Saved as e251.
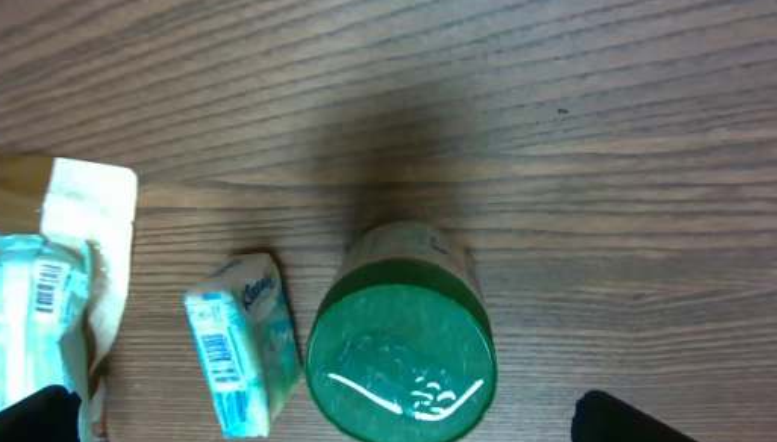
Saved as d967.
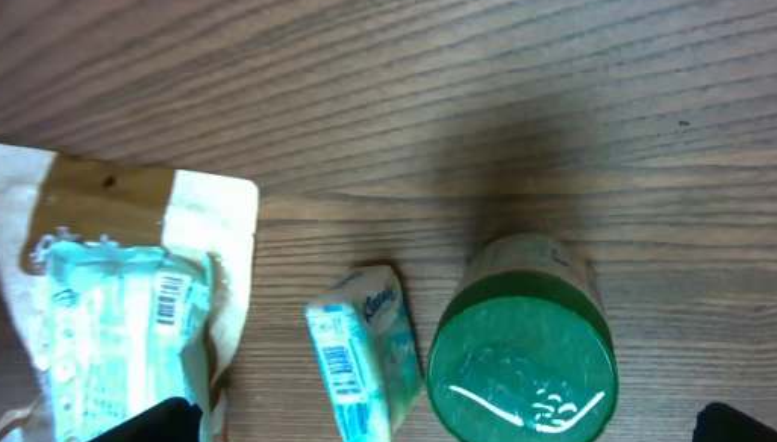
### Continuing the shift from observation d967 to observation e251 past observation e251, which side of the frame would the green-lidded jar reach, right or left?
left

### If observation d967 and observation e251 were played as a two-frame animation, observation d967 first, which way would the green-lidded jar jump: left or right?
left

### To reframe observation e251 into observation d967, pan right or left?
left

